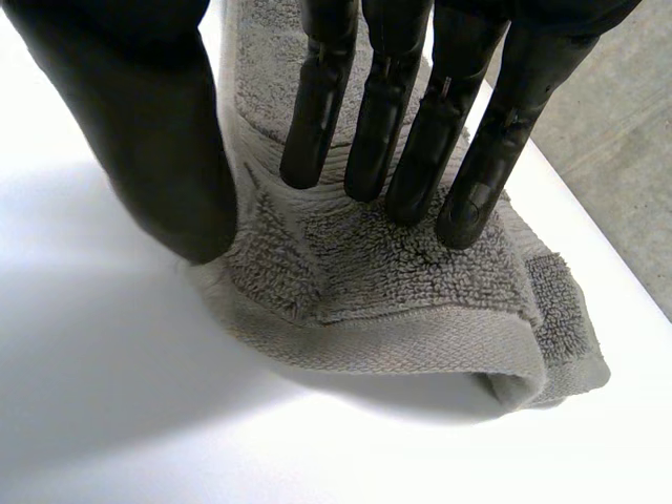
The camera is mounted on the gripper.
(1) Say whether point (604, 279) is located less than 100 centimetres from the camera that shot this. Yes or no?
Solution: yes
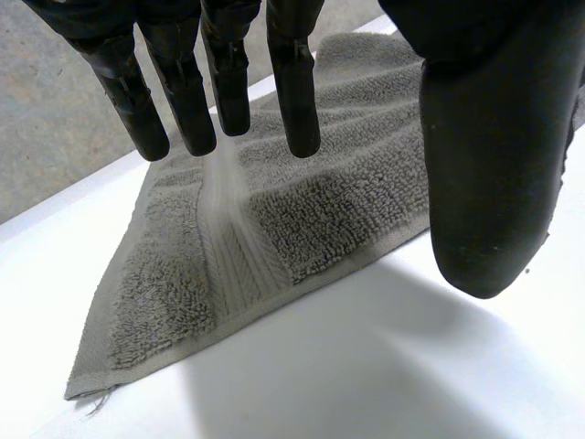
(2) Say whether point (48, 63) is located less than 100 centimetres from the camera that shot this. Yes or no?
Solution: yes
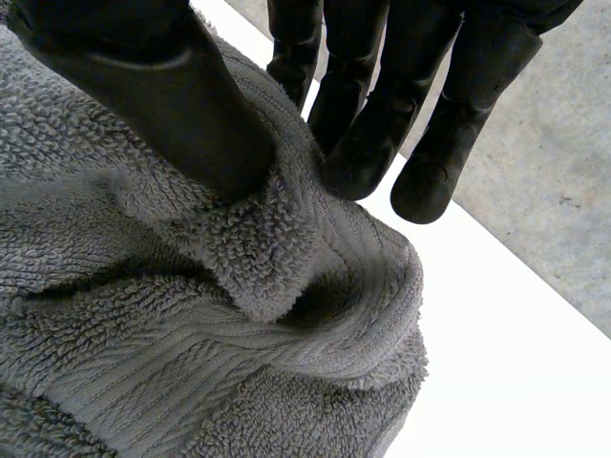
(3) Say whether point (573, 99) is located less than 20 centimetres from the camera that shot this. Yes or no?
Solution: no
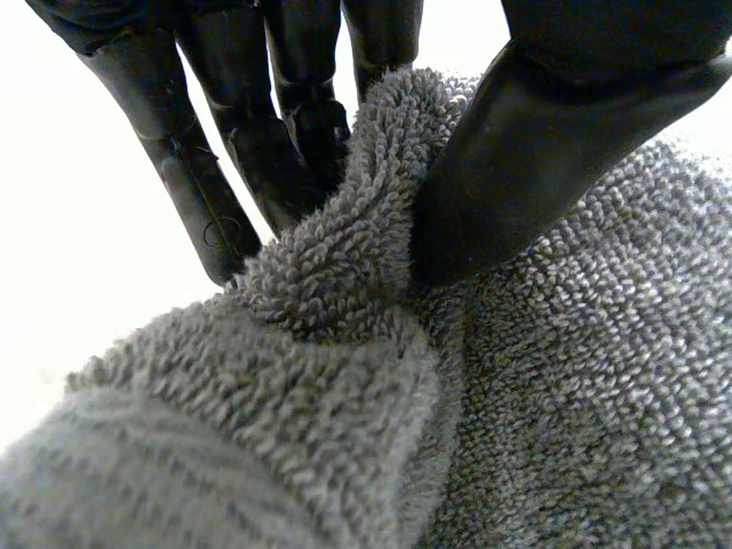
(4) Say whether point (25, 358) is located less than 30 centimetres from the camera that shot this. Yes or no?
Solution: no
